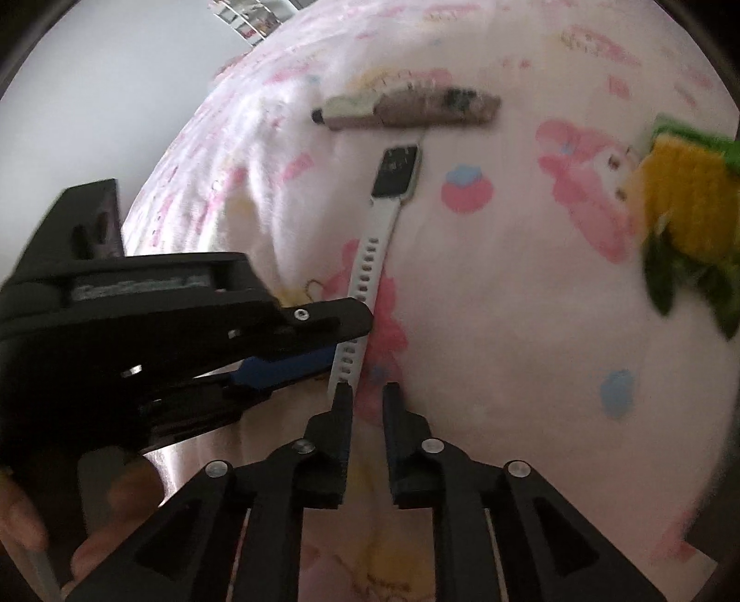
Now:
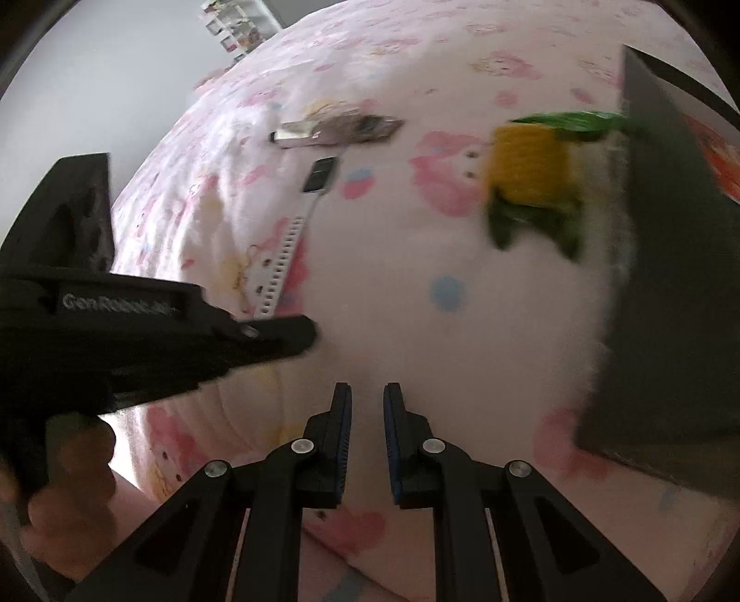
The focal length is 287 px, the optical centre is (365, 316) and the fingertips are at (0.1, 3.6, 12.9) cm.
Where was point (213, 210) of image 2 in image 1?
[244, 215]
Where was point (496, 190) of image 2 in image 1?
[666, 231]
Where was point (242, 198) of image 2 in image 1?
[283, 200]
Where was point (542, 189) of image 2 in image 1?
[717, 242]
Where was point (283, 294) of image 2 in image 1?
[371, 365]
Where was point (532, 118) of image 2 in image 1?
[691, 134]
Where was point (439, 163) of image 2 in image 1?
[577, 171]
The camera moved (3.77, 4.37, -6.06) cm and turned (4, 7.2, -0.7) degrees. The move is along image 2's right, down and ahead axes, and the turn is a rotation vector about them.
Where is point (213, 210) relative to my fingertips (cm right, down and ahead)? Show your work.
Same point in image 1: (244, 215)
Lens distortion: too large to triangulate
Depth by eye ≈ 24.2 cm
Right of the camera ≈ -15.1 cm
Down from the camera ≈ -10.6 cm
Offset = (right, down, depth) - fingertips = (-15.1, -10.6, 24.2) - (0.1, 3.6, 12.9) = (-15.2, -14.2, 11.3) cm
Is that point where the fingertips would close? no
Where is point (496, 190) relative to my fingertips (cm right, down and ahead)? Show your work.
Same point in image 1: (666, 231)
Lens distortion: too large to triangulate
Depth by eye ≈ 14.1 cm
Right of the camera ≈ 7.6 cm
Down from the camera ≈ -7.3 cm
Offset = (right, down, depth) - fingertips = (7.6, -7.3, 14.1) - (0.1, 3.6, 12.9) = (7.5, -10.9, 1.2) cm
Is that point where the fingertips would close? no
